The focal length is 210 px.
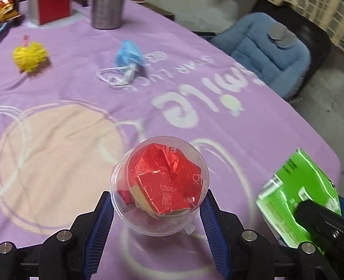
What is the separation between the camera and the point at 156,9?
1.28m

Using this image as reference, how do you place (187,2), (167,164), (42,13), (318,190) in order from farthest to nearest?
(187,2) > (42,13) > (318,190) > (167,164)

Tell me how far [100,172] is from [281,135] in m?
0.26

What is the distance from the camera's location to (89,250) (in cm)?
6.9

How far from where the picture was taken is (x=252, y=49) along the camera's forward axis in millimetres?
818

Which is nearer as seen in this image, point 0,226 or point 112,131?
point 0,226

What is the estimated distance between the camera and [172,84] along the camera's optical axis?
300 millimetres

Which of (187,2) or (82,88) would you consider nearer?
(82,88)

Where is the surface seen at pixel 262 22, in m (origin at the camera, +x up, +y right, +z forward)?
(0.500, 0.395, 0.734)

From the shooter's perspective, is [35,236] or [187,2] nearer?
[35,236]

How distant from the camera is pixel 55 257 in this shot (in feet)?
0.19

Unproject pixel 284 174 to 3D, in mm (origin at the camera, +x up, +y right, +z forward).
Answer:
(-27, 91, 149)

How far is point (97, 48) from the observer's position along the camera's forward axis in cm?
32.8

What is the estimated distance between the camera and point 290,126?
0.30 metres

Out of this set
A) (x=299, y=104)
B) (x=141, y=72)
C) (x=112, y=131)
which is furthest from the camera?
(x=299, y=104)

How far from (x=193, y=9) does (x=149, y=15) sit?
903 mm

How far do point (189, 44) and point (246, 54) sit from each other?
1.928ft

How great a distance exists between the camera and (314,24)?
593 millimetres

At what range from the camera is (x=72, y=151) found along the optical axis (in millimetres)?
197

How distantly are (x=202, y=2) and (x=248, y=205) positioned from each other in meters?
1.28

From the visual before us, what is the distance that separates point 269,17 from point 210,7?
49.2 centimetres

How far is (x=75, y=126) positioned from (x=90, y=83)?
8.1 cm

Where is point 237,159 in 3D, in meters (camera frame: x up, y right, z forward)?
(-0.022, 0.078, 0.241)
